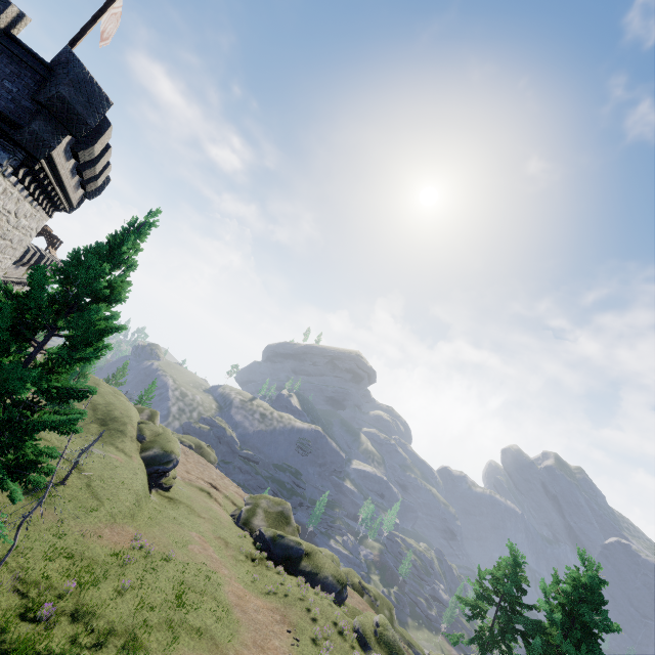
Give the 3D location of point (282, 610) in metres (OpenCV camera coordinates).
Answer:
(-3.40, 21.60, 25.00)

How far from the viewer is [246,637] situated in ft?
66.4

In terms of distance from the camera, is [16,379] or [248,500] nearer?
[16,379]

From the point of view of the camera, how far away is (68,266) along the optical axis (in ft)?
31.1

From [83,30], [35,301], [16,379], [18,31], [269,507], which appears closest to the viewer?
[16,379]

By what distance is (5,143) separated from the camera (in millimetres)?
10320

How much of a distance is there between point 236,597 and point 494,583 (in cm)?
1833

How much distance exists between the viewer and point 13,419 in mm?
8945

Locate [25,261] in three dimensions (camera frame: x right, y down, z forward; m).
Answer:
(-26.23, -5.73, 28.41)

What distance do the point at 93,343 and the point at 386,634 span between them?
29.4 meters

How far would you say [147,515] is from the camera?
30.1m

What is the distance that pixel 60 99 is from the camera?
10281 mm

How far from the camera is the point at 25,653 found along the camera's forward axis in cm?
1202

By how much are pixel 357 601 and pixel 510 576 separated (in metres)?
36.9

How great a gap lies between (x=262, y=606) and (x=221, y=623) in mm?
5580

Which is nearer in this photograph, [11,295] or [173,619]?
[11,295]

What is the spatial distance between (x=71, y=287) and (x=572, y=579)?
3014cm

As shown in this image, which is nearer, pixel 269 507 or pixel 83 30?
pixel 83 30

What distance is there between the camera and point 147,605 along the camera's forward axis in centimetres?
1811

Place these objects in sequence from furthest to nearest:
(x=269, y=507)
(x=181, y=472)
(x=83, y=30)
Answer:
(x=181, y=472) > (x=269, y=507) > (x=83, y=30)

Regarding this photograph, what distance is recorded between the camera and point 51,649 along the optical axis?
12.8 m

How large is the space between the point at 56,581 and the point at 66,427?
485 inches

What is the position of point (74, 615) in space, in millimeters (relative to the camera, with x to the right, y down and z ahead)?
(-11438, 13010, 14789)
